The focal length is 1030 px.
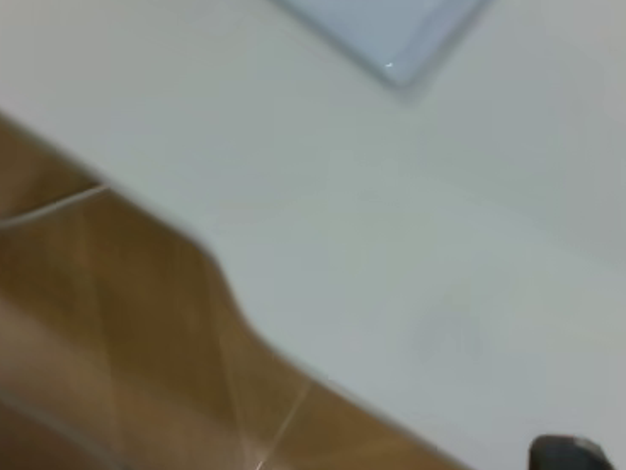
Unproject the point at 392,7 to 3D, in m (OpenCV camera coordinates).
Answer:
(0.038, -0.109, 0.495)

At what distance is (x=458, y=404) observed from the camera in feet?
1.461

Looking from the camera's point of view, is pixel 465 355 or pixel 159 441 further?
pixel 159 441

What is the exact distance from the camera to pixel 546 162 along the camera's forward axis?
0.471 metres

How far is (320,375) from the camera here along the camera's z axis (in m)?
0.452

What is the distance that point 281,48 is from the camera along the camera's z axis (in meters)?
0.493

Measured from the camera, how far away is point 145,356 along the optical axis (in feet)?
4.479

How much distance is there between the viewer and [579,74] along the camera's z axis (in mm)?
482

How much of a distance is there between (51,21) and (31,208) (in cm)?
96.6

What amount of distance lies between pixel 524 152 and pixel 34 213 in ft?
3.448

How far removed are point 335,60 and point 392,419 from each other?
170 millimetres

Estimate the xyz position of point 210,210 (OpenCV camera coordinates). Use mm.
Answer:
(-47, -11, 473)

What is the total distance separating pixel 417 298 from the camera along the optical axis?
45.8 centimetres

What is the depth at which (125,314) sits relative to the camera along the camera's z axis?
1381mm

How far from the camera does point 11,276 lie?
140.2 cm

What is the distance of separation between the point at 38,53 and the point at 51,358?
3.057 feet

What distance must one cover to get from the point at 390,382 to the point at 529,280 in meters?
0.077

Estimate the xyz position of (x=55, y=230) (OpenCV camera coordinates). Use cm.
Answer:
(-35.1, -0.6, 141.5)

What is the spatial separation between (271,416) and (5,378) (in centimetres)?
35.3

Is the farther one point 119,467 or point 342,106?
point 119,467

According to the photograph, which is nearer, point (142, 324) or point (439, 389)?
point (439, 389)
